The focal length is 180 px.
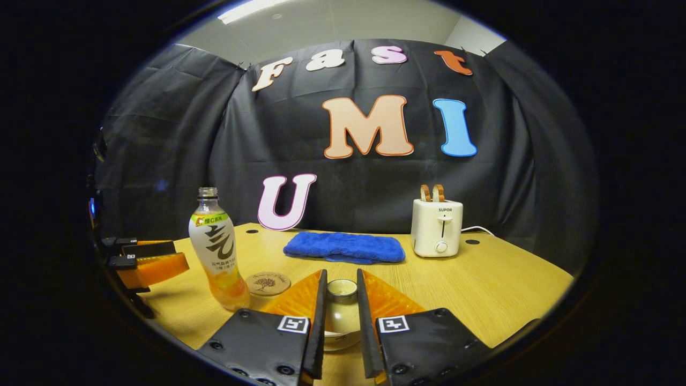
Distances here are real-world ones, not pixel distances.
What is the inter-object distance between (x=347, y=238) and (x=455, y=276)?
0.371 m

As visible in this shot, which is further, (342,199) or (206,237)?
(342,199)

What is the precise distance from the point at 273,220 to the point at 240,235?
0.221 meters

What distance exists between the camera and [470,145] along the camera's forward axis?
60.6 cm

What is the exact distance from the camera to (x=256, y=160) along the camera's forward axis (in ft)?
3.135

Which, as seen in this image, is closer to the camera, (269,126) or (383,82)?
(383,82)

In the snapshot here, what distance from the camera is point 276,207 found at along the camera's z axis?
0.937 m

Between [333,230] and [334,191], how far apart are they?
0.740ft

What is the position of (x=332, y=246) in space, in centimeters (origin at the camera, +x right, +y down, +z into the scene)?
(-3.3, 16.0, 47.2)

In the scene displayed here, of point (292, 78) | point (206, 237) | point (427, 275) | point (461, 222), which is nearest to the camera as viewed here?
point (206, 237)

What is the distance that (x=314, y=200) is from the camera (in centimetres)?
86.7

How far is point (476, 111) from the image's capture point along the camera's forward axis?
0.572 m

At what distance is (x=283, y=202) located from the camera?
931mm

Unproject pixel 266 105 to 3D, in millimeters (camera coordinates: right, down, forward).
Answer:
(-520, -693, 906)

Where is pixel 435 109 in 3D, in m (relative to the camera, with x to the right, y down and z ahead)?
(0.443, -0.481, 0.640)

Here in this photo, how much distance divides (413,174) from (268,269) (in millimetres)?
685

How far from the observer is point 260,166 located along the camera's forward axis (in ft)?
3.132

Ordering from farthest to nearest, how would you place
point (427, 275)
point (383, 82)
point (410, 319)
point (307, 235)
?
point (383, 82) → point (307, 235) → point (427, 275) → point (410, 319)

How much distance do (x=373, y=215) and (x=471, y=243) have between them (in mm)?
465

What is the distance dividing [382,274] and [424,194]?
329 mm

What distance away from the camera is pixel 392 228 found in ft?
2.495

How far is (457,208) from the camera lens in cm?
39.6

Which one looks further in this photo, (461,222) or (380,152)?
(380,152)
